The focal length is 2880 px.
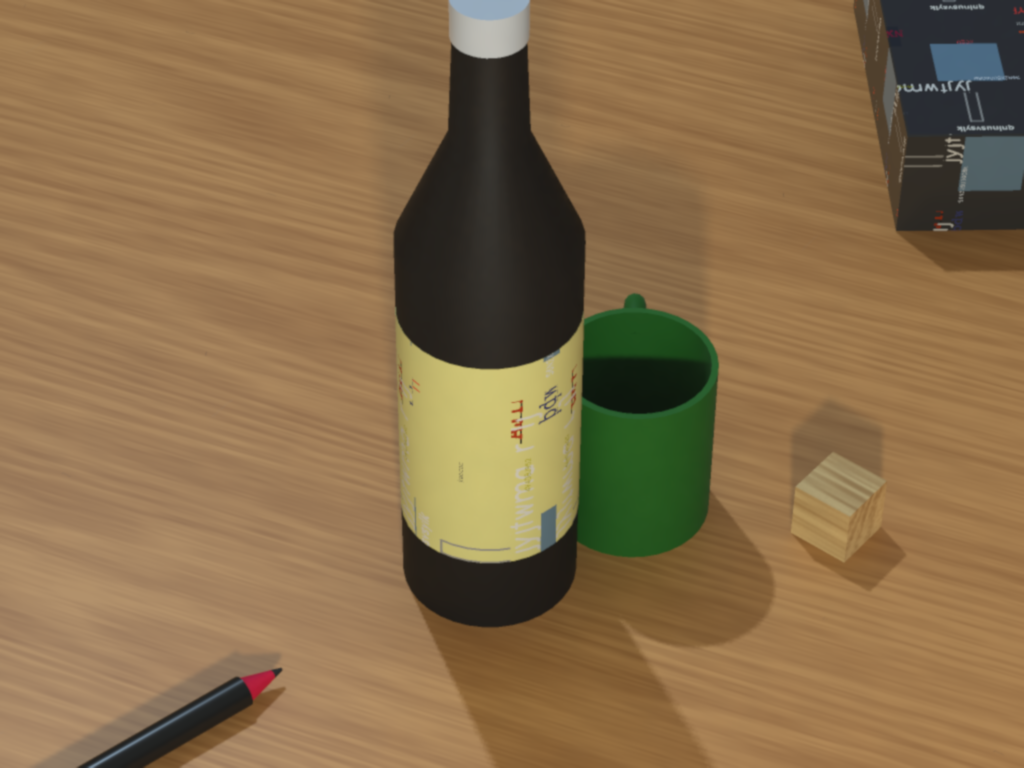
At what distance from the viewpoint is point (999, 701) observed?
1.21m

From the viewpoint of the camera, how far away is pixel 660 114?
149.8cm

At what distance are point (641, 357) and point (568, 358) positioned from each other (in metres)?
0.13

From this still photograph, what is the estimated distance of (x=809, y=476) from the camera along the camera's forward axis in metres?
1.26

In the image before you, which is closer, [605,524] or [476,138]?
[476,138]

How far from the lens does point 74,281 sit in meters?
1.40

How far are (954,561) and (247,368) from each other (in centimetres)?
34.2

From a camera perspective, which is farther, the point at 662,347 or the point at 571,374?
the point at 662,347

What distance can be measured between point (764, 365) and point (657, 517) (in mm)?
138

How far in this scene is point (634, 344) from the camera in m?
1.27

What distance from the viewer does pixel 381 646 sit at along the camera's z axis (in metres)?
1.23

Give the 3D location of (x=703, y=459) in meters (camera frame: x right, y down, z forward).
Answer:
(0.083, 0.033, 1.247)

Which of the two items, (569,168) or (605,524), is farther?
(569,168)

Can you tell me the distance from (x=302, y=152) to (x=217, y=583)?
0.992 ft

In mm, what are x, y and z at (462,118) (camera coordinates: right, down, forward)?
(-19, -100, 1081)

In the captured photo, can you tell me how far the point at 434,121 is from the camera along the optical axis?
1493 millimetres

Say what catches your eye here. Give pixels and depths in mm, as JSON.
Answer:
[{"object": "cube", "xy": [838, 506], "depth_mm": 1248}]

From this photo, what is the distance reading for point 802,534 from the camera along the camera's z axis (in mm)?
1272
